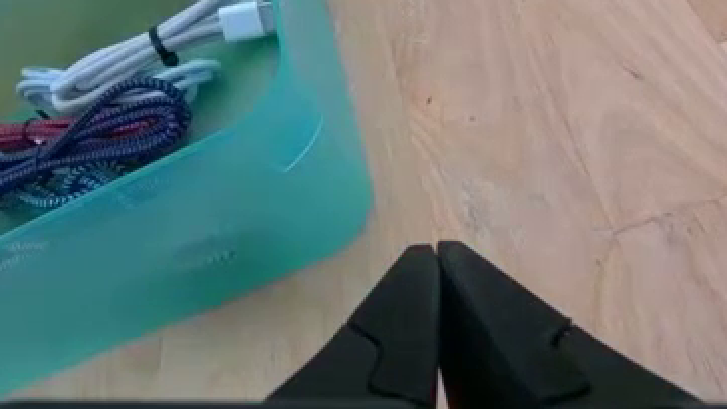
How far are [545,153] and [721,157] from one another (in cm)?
4.4

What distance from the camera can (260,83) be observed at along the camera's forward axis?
255mm

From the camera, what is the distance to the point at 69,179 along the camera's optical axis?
24.9 centimetres

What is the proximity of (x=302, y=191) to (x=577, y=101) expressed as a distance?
0.276 feet

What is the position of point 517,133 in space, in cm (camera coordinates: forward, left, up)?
(18.9, -4.5, 2.1)

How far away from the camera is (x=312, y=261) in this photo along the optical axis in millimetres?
196

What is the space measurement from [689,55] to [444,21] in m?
0.085

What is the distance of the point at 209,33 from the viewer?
26.3 centimetres

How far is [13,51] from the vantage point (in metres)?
0.313

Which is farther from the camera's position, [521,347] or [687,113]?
[687,113]

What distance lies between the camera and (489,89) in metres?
0.203

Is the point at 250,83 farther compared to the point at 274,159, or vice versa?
the point at 250,83

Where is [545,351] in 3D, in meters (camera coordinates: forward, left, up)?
(0.068, -0.019, -0.015)

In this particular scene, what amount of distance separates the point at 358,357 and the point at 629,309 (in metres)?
0.103

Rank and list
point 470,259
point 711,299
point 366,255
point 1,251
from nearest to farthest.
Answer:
point 470,259
point 711,299
point 1,251
point 366,255

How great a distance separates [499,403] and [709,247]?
103 mm

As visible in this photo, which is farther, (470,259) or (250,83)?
(250,83)

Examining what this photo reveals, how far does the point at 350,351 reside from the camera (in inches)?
2.68

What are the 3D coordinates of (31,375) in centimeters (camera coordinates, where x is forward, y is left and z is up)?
(21.5, 10.8, -5.6)

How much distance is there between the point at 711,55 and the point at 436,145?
0.081m

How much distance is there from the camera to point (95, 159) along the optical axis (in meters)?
0.238

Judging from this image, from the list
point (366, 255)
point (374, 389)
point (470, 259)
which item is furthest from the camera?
point (366, 255)

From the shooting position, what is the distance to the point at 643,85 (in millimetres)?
179
